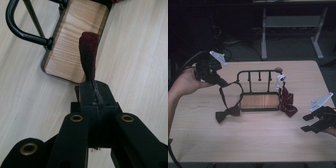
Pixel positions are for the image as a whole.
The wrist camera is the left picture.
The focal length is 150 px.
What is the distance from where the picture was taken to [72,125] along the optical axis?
0.068 metres

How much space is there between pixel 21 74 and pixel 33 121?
105mm

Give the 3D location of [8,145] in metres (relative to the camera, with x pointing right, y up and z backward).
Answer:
(-0.154, -0.125, -0.303)

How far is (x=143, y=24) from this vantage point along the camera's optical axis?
1.142 ft

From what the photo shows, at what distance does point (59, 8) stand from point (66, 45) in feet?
0.276

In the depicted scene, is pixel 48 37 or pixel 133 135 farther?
pixel 48 37

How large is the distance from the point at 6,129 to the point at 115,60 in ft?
0.894

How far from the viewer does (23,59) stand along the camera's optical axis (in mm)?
330

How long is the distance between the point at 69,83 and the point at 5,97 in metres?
0.141

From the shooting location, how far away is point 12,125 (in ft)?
1.012

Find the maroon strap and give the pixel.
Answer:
(89,52)

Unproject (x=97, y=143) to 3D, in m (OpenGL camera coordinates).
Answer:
(0.007, -0.034, -0.085)

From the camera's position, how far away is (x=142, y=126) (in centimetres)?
6.9

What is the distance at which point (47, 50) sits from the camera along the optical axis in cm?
31.2

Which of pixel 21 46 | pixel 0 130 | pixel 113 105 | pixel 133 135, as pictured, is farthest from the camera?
pixel 21 46

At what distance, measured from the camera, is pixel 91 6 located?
13.50 inches

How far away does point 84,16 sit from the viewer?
33.9 centimetres

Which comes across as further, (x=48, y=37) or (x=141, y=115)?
(x=48, y=37)
